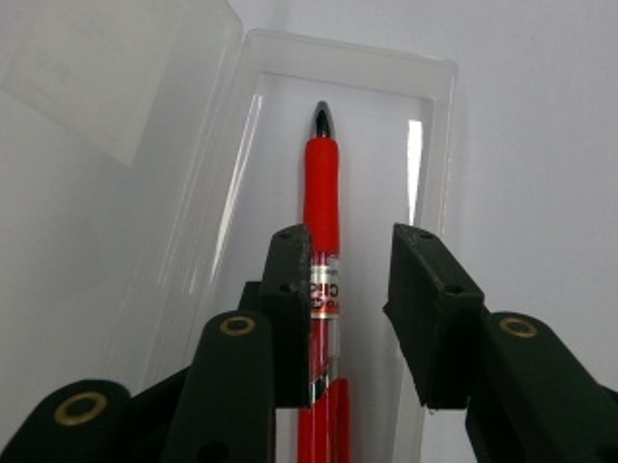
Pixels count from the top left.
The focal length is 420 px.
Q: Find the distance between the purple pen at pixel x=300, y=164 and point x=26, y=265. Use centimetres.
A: This image doesn't seem to have a purple pen in it.
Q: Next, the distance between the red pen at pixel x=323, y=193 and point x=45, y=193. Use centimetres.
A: The 3D distance between the red pen at pixel x=323, y=193 and point x=45, y=193 comes to 10 centimetres.
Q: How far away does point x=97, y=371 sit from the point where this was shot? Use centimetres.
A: From the viewpoint of this photo, point x=97, y=371 is 13 centimetres away.
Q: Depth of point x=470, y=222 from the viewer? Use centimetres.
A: The distance from the camera to point x=470, y=222 is 14 centimetres.
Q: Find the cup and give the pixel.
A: I can't see the cup here.
